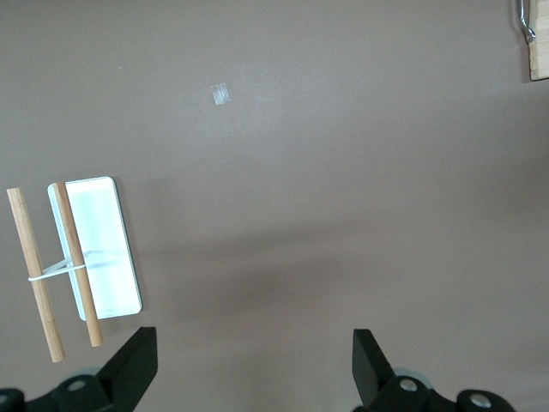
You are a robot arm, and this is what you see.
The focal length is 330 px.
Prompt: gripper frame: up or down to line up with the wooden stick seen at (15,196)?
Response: up

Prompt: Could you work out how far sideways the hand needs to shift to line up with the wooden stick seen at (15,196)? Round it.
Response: left 13 in

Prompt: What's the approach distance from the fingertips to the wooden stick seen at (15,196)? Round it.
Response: 10 in

